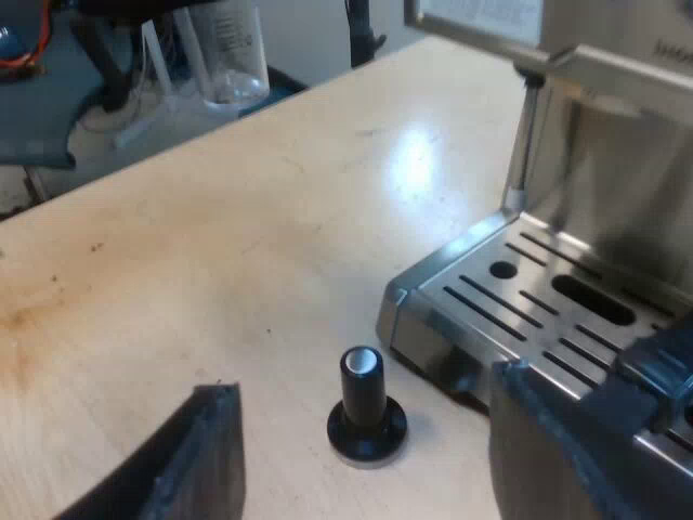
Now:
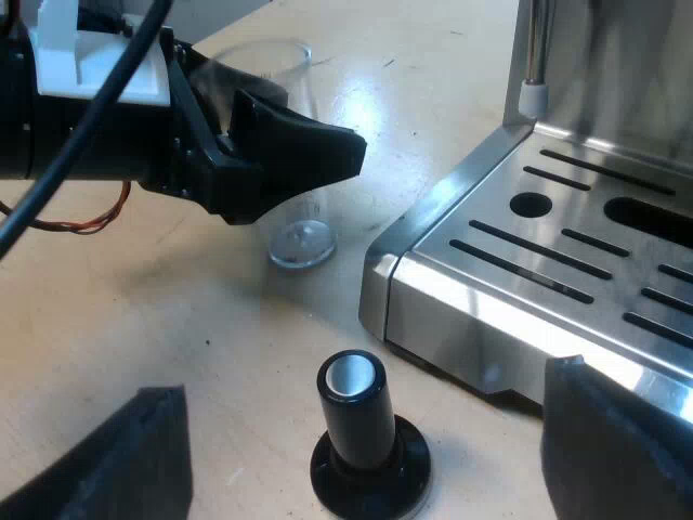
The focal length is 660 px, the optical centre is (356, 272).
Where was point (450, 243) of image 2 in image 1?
[444, 288]
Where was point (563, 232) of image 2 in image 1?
[519, 292]
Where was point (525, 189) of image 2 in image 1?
[502, 258]
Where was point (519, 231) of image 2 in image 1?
[491, 286]
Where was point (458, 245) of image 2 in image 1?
[448, 290]
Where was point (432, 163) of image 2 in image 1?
[451, 224]
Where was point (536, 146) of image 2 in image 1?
[518, 229]
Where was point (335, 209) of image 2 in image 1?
[372, 249]
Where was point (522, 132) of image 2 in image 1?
[511, 217]
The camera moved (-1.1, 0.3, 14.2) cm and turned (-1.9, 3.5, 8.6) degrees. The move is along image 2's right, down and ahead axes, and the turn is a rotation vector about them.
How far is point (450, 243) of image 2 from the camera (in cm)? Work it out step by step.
Same point in image 1: (444, 288)
Lens distortion: small
Without the rotation = (444, 288) rotated by (1.9, -3.5, -8.6) degrees = (403, 256)
Parallax in x = 403 − 450 = -47 px
Pixels from centre = 403 − 356 = 47 px
Depth = (focal length × move right − pixels from centre × move ahead) ÷ parallax = (660 × (-1.1) − 47 × 14.2) ÷ (-47) = (-726 − 667.4) ÷ (-47) = -1393.4 ÷ (-47) = 29.6 cm
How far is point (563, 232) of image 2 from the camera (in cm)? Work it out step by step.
Same point in image 1: (519, 292)
Lens distortion: small
Without the rotation = (519, 292) rotated by (1.9, -3.5, -8.6) degrees = (476, 249)
Parallax in x = 476 − 563 = -87 px
Pixels from centre = 476 − 356 = 120 px
Depth = (focal length × move right − pixels from centre × move ahead) ÷ parallax = (660 × (-1.1) − 120 × 14.2) ÷ (-87) = (-726 − 1704) ÷ (-87) = -2430 ÷ (-87) = 27.9 cm
